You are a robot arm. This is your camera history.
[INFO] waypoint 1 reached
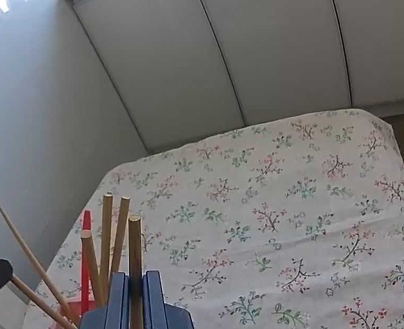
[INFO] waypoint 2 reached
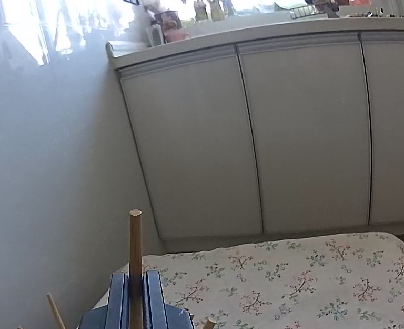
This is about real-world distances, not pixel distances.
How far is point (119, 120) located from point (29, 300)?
It's about 65.4 centimeters.

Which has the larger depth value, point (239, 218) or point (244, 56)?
Looks like point (239, 218).

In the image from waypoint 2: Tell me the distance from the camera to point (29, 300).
Close to 52.7 centimeters.

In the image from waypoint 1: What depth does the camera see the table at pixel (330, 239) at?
Estimated at 40.7 centimeters.

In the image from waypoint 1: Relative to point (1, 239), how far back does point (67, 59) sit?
The gap is 34.0 centimeters.

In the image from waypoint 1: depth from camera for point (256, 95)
Point (256, 95) sits about 109.4 centimeters away.

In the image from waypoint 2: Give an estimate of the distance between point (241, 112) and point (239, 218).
37.3 centimeters

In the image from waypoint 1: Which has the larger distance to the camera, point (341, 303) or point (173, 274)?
Point (173, 274) lies farther out.

